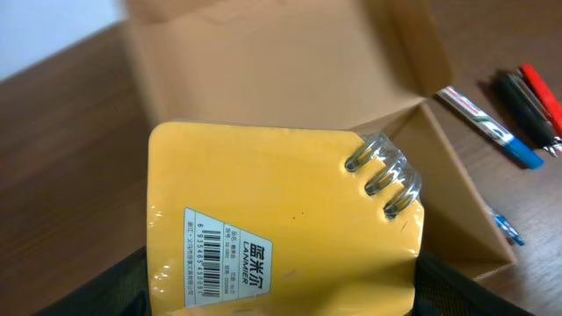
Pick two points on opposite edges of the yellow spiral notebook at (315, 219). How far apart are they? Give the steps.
True size ≈ 7.7 cm
Endpoints: (147, 218), (422, 220)
Size in the image = √((422 - 147)² + (220 - 218)²) = 275 px
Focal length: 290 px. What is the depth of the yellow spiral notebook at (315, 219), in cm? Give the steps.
Depth = focal length × true size / size in the image = 290 × 7.7 / 275 = 8.1 cm
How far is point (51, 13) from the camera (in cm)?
34.2
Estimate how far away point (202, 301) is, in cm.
8.0
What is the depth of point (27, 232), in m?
0.319
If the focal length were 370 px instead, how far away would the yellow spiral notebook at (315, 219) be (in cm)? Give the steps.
Depth = focal length × true size / size in the image = 370 × 7.7 / 275 = 10.4 cm
